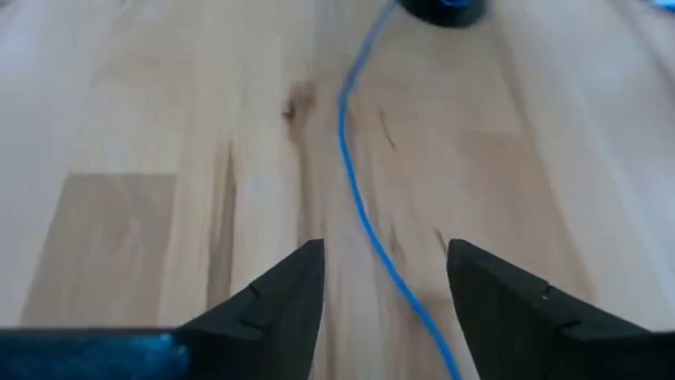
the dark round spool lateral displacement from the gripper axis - 0.049 m to the right
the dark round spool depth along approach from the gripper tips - 0.164 m
